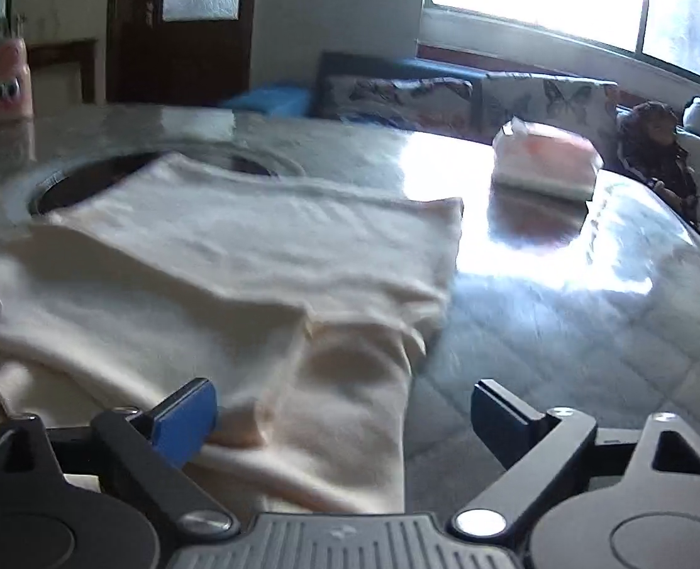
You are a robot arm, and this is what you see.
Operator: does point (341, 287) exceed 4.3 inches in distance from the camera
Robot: yes
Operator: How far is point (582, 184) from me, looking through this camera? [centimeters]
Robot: I'd say 45.1 centimeters.
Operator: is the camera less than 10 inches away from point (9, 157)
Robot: no
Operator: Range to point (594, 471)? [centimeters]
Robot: I'd estimate 7.5 centimeters.
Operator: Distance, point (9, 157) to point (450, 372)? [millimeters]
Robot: Around 562 millimeters, point to point.
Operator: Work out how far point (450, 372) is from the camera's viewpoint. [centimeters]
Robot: Estimated at 21.1 centimeters.
